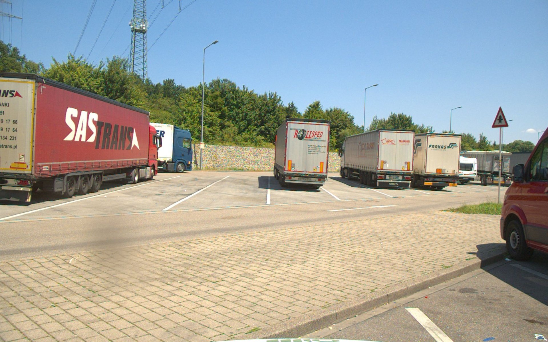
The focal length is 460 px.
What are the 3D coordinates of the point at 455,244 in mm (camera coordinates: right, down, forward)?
(3408, 1396, 8872)

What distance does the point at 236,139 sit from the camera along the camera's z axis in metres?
55.5

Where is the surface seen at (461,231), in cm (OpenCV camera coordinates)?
(419, 138, 1053)

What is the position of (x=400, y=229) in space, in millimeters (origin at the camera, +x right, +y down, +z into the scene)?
(2825, 1346, 10670)

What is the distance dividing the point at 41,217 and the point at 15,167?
9.36 feet

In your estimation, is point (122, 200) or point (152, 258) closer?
point (152, 258)

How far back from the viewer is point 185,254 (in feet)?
23.4

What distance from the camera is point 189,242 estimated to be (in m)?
8.04

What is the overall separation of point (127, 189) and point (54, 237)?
13181 millimetres

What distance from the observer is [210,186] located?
1054 inches

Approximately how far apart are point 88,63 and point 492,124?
127 ft

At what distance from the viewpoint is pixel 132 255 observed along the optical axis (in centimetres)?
697

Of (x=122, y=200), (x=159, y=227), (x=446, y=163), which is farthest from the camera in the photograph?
(x=446, y=163)

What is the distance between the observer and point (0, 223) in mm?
11615

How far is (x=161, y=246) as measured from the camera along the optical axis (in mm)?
7602

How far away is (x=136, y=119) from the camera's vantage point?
997 inches

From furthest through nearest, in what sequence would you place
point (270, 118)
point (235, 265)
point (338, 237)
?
1. point (270, 118)
2. point (338, 237)
3. point (235, 265)

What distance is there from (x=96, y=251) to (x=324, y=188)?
23.6 meters

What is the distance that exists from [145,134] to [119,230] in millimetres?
17676

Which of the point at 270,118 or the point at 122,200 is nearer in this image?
the point at 122,200

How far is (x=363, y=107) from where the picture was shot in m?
69.0

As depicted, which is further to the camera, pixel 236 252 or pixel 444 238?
pixel 444 238

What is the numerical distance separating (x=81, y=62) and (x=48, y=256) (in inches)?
1698
